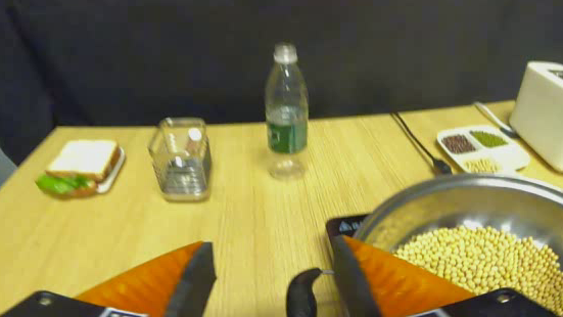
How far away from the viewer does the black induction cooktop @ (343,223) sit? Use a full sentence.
Looking through the camera, the black induction cooktop @ (343,223) is about 368 mm away.

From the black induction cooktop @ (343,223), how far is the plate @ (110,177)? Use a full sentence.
A string stretched from the black induction cooktop @ (343,223) to the plate @ (110,177) would measure 385 mm.

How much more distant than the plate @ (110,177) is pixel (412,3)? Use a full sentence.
In this image, pixel (412,3) is behind the plate @ (110,177) by roughly 85 mm.

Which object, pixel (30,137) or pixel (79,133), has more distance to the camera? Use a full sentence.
As for pixel (30,137) and pixel (79,133), the farther away is pixel (30,137).

